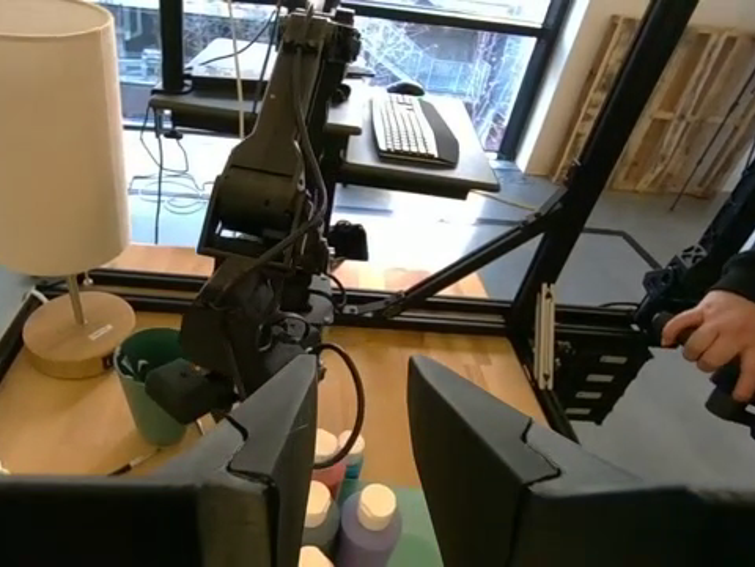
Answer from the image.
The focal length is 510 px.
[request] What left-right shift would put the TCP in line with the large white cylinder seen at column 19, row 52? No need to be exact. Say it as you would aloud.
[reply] Twenty-five centimetres left
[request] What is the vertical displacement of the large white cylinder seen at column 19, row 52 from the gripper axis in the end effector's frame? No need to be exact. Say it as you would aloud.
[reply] Nine centimetres up
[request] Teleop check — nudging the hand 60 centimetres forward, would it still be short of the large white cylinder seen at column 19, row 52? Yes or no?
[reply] No
